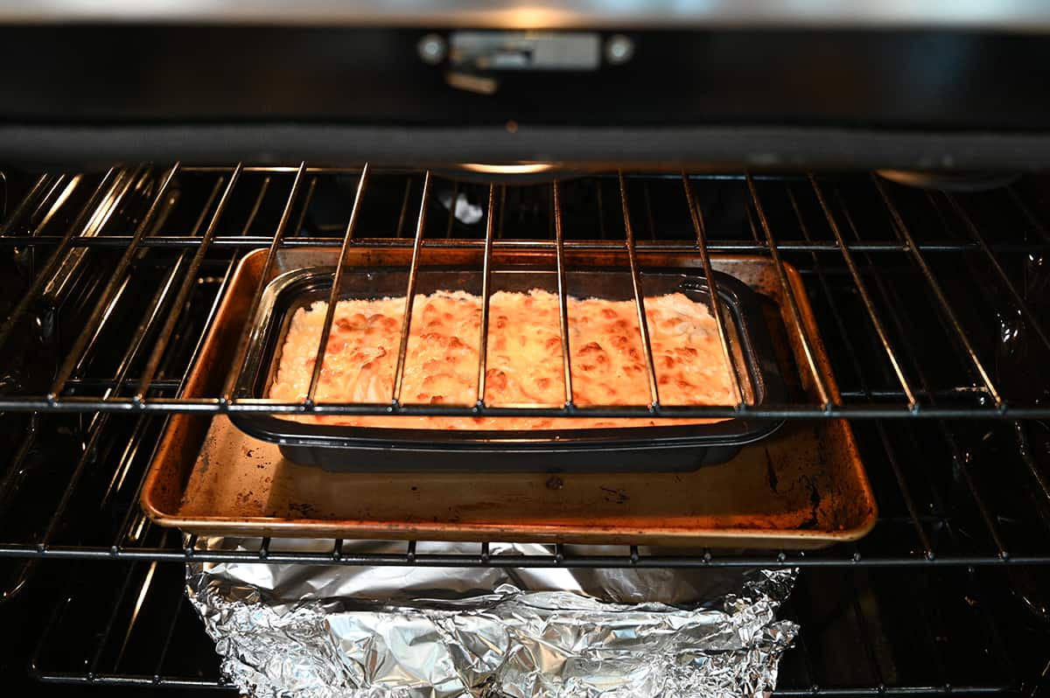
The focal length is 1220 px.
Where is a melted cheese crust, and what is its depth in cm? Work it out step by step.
Location: (505, 359)
Endpoints: (282, 359), (723, 356)
Size in the image = sqrt((723 - 282)^2 + (359 - 356)^2) = 441 px
True size: about 28.2 cm
Depth = focal length * true size / size in the image = 1220 * 28.2 / 441 = 78.0 cm
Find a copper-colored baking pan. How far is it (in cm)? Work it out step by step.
Location: (509, 508)
Endpoints: (157, 450), (861, 471)
Size in the image = sqrt((861 - 157)^2 + (471 - 450)^2) = 704 px
True size: about 43.7 cm
Depth = focal length * true size / size in the image = 1220 * 43.7 / 704 = 75.7 cm
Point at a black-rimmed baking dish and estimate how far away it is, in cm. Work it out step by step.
Location: (511, 443)
Endpoints: (238, 380), (784, 388)
Size in the image = sqrt((784 - 238)^2 + (388 - 380)^2) = 546 px
True size: about 33.3 cm
Depth = focal length * true size / size in the image = 1220 * 33.3 / 546 = 74.4 cm
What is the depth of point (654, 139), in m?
0.504
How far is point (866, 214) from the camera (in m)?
0.882
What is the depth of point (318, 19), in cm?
47.8
